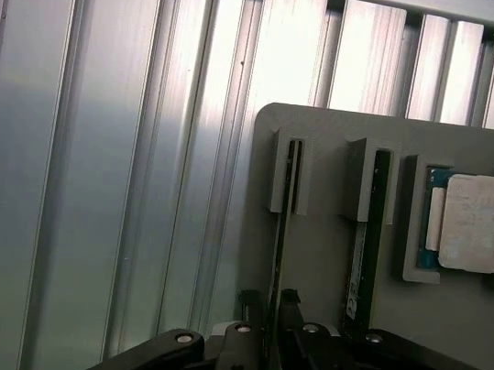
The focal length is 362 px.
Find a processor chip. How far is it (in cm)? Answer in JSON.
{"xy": [483, 222], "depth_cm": 15.9}
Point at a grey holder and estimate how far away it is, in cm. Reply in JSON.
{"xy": [322, 203], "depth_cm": 16.9}
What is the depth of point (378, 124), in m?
0.170
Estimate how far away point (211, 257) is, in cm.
17.6
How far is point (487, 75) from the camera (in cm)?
18.0
